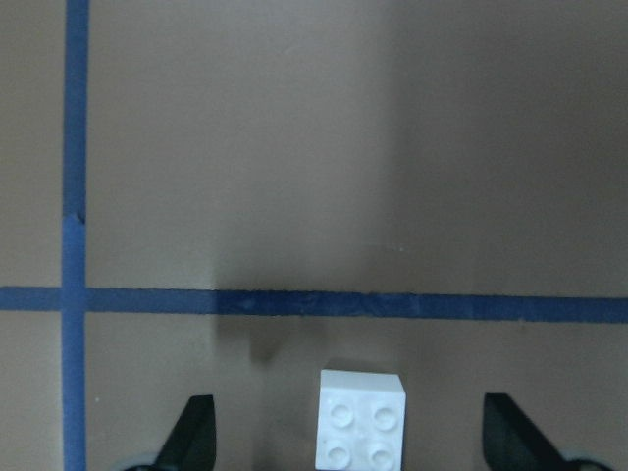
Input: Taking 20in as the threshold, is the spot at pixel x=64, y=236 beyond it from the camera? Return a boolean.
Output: False
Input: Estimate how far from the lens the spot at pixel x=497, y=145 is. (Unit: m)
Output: 0.182
